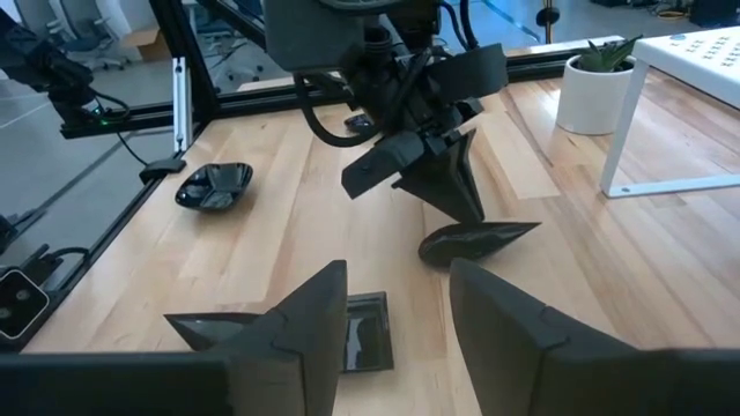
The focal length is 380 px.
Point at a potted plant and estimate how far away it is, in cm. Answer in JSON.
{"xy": [599, 68], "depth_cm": 42.0}
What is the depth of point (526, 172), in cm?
40.3
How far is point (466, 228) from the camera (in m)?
0.31
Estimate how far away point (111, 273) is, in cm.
36.4
